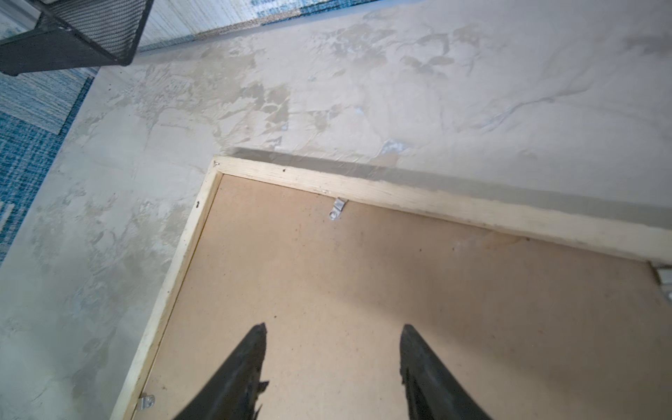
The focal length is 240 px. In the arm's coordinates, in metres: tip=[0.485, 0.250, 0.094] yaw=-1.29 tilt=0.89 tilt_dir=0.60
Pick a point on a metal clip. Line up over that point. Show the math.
Metal clip: at (339, 203)
Going straight down, the gripper lands at: (369, 326)
Error right in the picture ≈ -0.018 m
Error up in the picture ≈ 0.084 m
Picture right, in the arm's axes = (cos(yaw), sin(yaw)) = (cos(-1.29), sin(-1.29)) = (0.277, -0.961)
Picture up, in the arm's axes = (-sin(yaw), cos(yaw)) = (0.961, 0.277)
Move = error right × picture right + error up × picture up = -0.018 × (0.277, -0.961) + 0.084 × (0.961, 0.277) = (0.076, 0.041) m
Target = tip + move = (0.485, 0.250) + (0.076, 0.041) = (0.561, 0.291) m
Distance to move = √(0.076² + 0.041²) = 0.086 m
Lined up before the move (within 0.02 m)? 0.086 ≥ 0.02, so no
